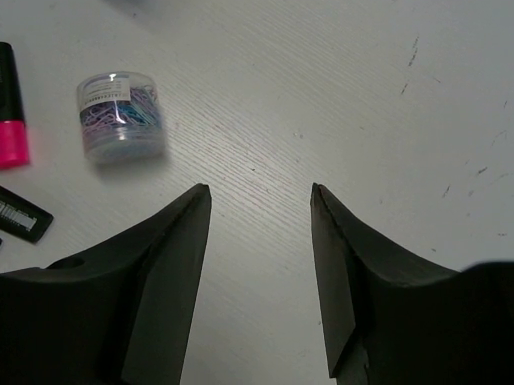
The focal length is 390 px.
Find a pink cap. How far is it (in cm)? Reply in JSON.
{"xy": [6, 137], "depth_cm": 29.6}
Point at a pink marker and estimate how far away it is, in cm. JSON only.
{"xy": [3, 117], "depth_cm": 29.9}
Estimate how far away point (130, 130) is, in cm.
27.7
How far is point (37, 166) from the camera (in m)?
0.310
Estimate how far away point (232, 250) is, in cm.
31.7
